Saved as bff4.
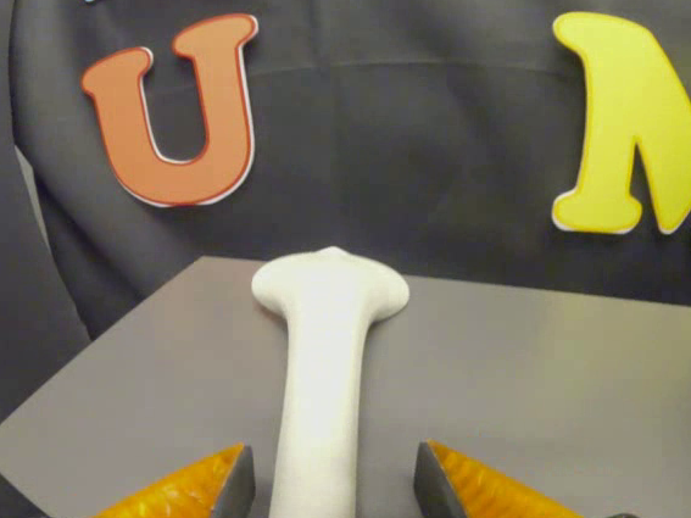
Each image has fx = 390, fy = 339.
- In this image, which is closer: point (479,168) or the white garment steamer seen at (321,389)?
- The white garment steamer seen at (321,389).
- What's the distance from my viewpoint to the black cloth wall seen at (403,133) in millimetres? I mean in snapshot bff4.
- 419mm.
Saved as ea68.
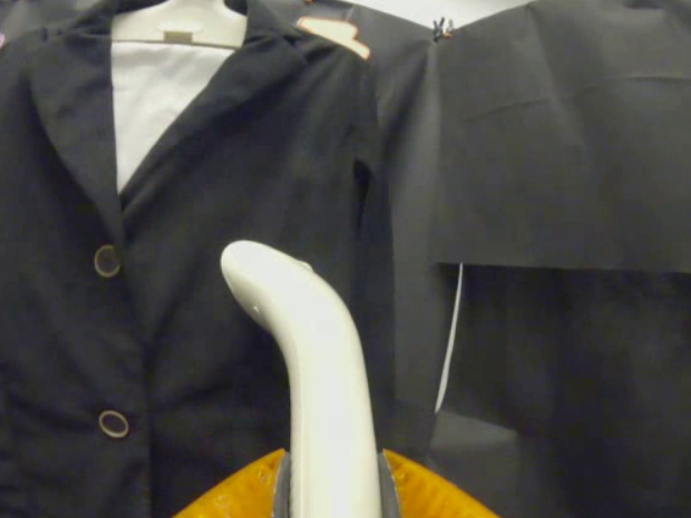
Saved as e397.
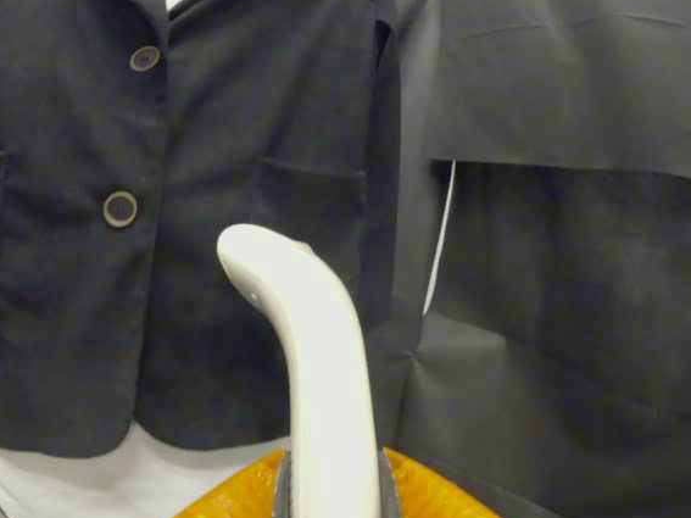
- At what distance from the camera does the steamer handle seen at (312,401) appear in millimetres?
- 122mm.
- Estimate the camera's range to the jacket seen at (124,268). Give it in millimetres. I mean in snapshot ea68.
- 235mm.
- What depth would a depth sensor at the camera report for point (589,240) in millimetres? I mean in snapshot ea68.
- 526mm.
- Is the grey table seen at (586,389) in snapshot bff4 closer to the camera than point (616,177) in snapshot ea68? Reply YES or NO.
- YES.
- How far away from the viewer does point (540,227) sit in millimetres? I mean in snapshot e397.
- 676mm.
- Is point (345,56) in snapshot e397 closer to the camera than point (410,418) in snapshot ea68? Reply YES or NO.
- YES.
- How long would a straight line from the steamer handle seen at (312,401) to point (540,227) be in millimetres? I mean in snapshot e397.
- 682mm.
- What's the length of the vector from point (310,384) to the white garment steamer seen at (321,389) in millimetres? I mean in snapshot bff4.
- 7mm.
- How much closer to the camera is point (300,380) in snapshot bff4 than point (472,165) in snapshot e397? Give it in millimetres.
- 631mm.
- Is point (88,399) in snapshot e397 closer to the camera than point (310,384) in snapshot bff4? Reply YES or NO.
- NO.
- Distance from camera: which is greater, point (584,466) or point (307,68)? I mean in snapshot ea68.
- Point (584,466).
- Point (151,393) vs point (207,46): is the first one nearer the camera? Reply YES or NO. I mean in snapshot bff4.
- YES.
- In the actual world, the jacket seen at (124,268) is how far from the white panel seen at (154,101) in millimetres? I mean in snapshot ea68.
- 162mm.
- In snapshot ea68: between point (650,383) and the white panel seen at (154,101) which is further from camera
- Point (650,383).
